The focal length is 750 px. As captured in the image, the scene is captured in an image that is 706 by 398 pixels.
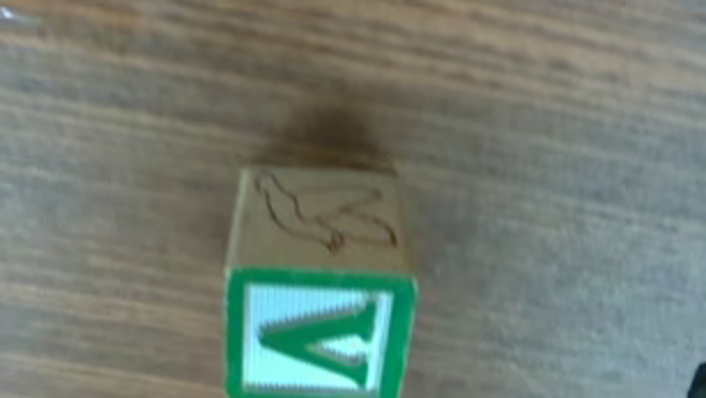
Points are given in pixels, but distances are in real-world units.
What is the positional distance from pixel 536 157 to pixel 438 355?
51mm

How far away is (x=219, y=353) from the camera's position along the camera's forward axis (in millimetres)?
164

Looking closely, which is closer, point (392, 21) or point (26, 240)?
point (392, 21)

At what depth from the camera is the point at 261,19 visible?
12.3 cm

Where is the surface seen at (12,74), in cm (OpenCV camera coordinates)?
(-6.0, -2.2, 12.7)

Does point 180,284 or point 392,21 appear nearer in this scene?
point 392,21

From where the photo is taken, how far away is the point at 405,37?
0.411 feet

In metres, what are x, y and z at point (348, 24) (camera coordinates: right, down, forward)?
(-0.001, -0.030, 0.124)

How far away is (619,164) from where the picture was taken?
0.141 meters

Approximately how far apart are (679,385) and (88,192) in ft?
0.439

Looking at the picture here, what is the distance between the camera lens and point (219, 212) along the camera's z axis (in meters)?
0.144

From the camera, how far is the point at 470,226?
14.7cm

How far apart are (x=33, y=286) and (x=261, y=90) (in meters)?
0.066

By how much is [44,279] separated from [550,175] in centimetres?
10.3

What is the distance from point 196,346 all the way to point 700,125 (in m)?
0.110

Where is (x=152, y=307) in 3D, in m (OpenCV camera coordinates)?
(-0.042, 0.022, 0.156)

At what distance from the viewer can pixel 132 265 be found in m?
0.150

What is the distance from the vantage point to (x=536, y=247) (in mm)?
151

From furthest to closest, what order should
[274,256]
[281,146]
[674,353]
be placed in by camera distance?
[674,353], [281,146], [274,256]

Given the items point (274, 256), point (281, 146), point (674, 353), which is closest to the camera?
point (274, 256)

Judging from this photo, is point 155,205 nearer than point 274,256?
No

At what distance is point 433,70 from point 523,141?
0.022m

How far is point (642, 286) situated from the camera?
157 millimetres
